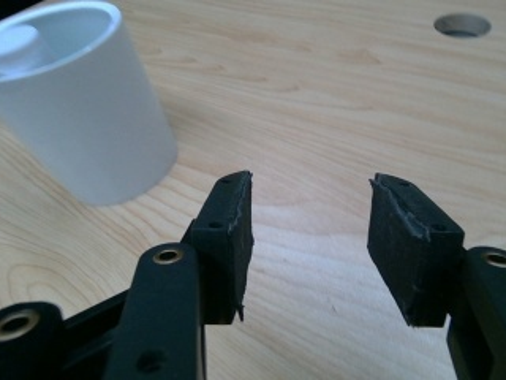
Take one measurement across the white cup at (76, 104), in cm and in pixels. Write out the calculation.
True size: about 7.5 cm
Endpoints: (14, 132), (144, 75)
Size in the image = sqrt((144 - 14)^2 + (132 - 75)^2) = 142 px
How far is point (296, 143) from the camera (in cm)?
24.4
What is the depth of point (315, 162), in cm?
23.0
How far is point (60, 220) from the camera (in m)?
0.223
